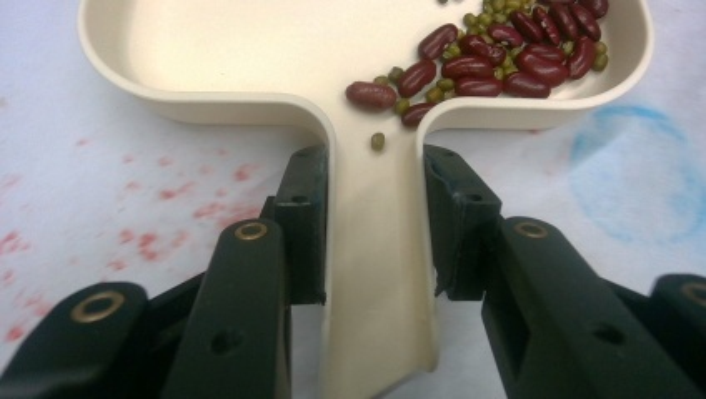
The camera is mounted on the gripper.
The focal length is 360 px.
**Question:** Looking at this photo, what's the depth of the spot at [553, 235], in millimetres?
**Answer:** 63 mm

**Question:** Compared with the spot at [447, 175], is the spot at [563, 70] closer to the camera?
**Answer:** no

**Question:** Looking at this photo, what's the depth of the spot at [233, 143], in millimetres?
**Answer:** 120 mm

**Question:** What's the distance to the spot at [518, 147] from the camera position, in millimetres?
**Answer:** 121 mm

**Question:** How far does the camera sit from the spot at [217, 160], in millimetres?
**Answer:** 119 mm

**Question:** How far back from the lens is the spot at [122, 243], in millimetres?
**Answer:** 112 mm

